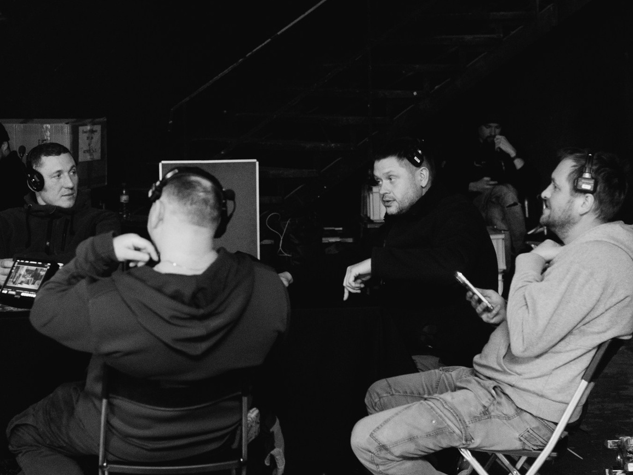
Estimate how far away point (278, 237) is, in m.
6.775
